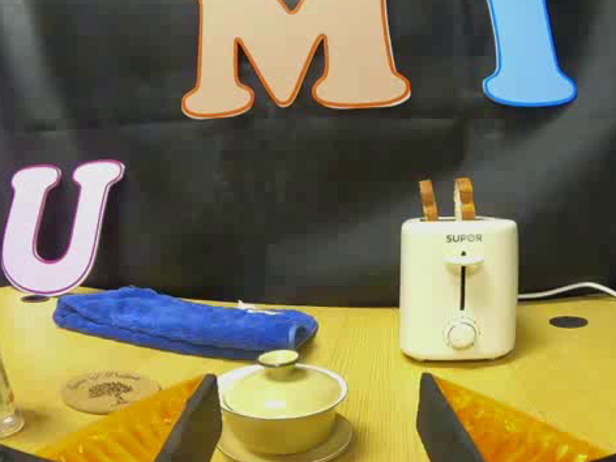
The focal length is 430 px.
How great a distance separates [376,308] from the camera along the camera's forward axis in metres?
0.720

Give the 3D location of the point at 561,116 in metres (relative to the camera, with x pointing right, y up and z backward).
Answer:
(0.429, 0.213, -0.592)

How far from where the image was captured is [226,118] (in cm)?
69.3

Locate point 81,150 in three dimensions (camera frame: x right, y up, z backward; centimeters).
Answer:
(-45.6, 17.3, -73.9)

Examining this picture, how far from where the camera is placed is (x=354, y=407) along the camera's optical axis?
0.345 metres

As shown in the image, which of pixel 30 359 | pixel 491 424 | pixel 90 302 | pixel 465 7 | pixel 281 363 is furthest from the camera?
pixel 465 7

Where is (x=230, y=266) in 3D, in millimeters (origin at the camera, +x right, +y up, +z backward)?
(-142, -75, -755)

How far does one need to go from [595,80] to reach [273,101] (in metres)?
0.575

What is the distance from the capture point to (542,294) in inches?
25.04

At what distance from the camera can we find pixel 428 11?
2.026 ft

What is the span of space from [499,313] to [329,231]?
1.221 ft

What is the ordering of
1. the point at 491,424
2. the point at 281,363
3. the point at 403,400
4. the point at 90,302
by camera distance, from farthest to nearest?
the point at 90,302 > the point at 403,400 > the point at 281,363 > the point at 491,424

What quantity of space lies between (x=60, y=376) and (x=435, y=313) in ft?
1.346

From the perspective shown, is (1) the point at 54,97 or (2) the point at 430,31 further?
(1) the point at 54,97

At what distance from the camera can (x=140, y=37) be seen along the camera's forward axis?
2.276 ft

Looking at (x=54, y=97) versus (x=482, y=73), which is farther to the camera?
(x=54, y=97)

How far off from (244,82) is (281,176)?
0.656 ft

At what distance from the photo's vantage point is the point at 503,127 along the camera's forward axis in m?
0.626

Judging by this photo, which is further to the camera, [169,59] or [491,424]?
[169,59]

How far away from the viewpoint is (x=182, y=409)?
12.3 centimetres

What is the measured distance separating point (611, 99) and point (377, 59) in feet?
1.385

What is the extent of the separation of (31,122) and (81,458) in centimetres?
92.7

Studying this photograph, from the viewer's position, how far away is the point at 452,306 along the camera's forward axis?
42.0cm
